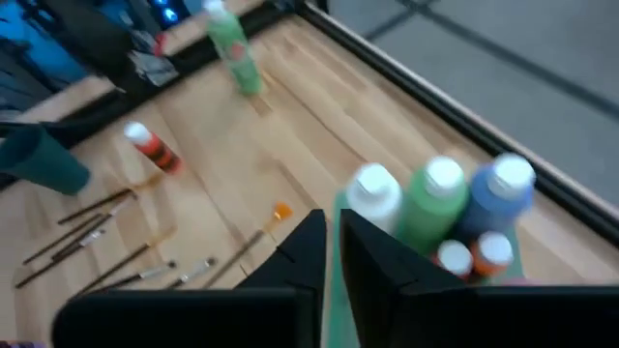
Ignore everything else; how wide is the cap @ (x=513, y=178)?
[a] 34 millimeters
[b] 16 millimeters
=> a
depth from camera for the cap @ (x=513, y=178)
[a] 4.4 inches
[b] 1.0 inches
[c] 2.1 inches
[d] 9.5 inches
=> d
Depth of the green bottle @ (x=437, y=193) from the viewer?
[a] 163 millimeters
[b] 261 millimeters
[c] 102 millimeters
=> b
